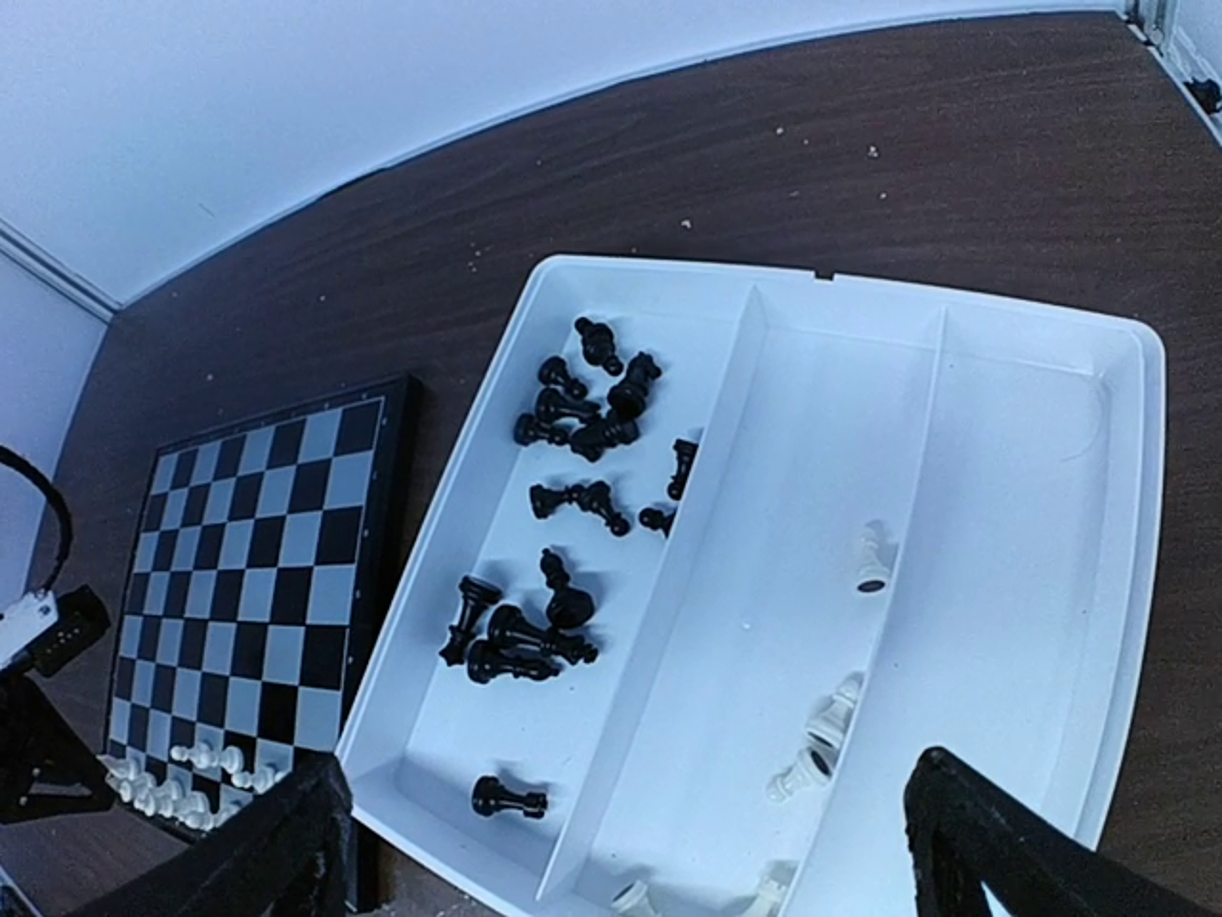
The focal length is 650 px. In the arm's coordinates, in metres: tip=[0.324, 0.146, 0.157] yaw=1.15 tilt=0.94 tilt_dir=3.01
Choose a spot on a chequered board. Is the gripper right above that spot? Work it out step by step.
Chequered board: at (249, 612)
Where the gripper would land: (779, 770)
Gap right in the picture ≈ -0.283 m
Gap up in the picture ≈ 0.076 m
Picture right, in the arm's axes = (cos(yaw), sin(yaw)) = (cos(1.15), sin(1.15)) = (0.408, 0.913)
Picture up, in the arm's axes = (-sin(yaw), cos(yaw)) = (-0.913, 0.408)
Move = gap right × picture right + gap up × picture up = -0.283 × (0.408, 0.913) + 0.076 × (-0.913, 0.408) = (-0.185, -0.227) m
New position = tip + move = (0.324, 0.146) + (-0.185, -0.227) = (0.139, -0.081) m
Length of the move = √((-0.185)² + (-0.227)²) = 0.293 m
Lined up (within 0.02 m)? 0.293 ≥ 0.02, so no
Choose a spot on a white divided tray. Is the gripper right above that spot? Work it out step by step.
White divided tray: at (969, 421)
Where the gripper would land: (779, 770)
Gap right in the picture ≈ 0.092 m
Gap up in the picture ≈ 0.123 m
Picture right, in the arm's axes = (cos(yaw), sin(yaw)) = (cos(1.15), sin(1.15)) = (0.408, 0.913)
Picture up, in the arm's axes = (-sin(yaw), cos(yaw)) = (-0.913, 0.408)
Move = gap right × picture right + gap up × picture up = 0.092 × (0.408, 0.913) + 0.123 × (-0.913, 0.408) = (-0.075, 0.134) m
New position = tip + move = (0.324, 0.146) + (-0.075, 0.134) = (0.249, 0.280) m
Length of the move = √((-0.075)² + 0.134²) = 0.154 m
Lined up (within 0.02 m)? 0.154 ≥ 0.02, so no
